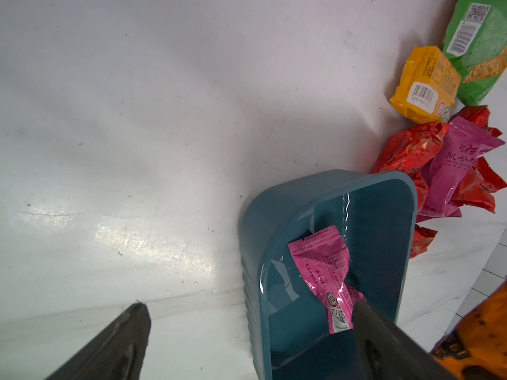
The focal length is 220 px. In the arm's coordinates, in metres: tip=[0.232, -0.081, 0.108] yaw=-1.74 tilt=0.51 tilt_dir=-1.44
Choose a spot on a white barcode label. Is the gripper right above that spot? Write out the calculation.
White barcode label: at (423, 96)
Where the gripper would land: (185, 221)
Error right in the image ≈ 0.232 m
Error up in the image ≈ 0.088 m
Image right, in the arm's axes = (cos(yaw), sin(yaw)) = (cos(-1.74), sin(-1.74)) = (-0.168, -0.986)
Image up, in the arm's axes = (-sin(yaw), cos(yaw)) = (0.986, -0.168)
Move = error right × image right + error up × image up = 0.232 × (-0.168, -0.986) + 0.088 × (0.986, -0.168) = (0.048, -0.244) m
New position = tip + move = (0.232, -0.081) + (0.048, -0.244) = (0.280, -0.325) m
Length of the move = √(0.048² + (-0.244)²) = 0.249 m
Lined up (within 0.02 m)? 0.249 ≥ 0.02, so no
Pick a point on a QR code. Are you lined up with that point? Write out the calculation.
QR code: at (479, 9)
Where the gripper would land: (185, 221)
Error right in the image ≈ 0.289 m
Error up in the image ≈ 0.163 m
Image right, in the arm's axes = (cos(yaw), sin(yaw)) = (cos(-1.74), sin(-1.74)) = (-0.168, -0.986)
Image up, in the arm's axes = (-sin(yaw), cos(yaw)) = (0.986, -0.168)
Move = error right × image right + error up × image up = 0.289 × (-0.168, -0.986) + 0.163 × (0.986, -0.168) = (0.112, -0.312) m
New position = tip + move = (0.232, -0.081) + (0.112, -0.312) = (0.344, -0.393) m
Length of the move = √(0.112² + (-0.312)²) = 0.331 m
Lined up (within 0.02 m)? 0.331 ≥ 0.02, so no
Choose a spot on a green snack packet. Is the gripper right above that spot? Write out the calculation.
Green snack packet: at (483, 31)
Where the gripper would land: (185, 221)
Error right in the image ≈ 0.291 m
Error up in the image ≈ 0.145 m
Image right, in the arm's axes = (cos(yaw), sin(yaw)) = (cos(-1.74), sin(-1.74)) = (-0.168, -0.986)
Image up, in the arm's axes = (-sin(yaw), cos(yaw)) = (0.986, -0.168)
Move = error right × image right + error up × image up = 0.291 × (-0.168, -0.986) + 0.145 × (0.986, -0.168) = (0.094, -0.311) m
New position = tip + move = (0.232, -0.081) + (0.094, -0.311) = (0.326, -0.392) m
Length of the move = √(0.094² + (-0.311)²) = 0.325 m
Lined up (within 0.02 m)? 0.325 ≥ 0.02, so no
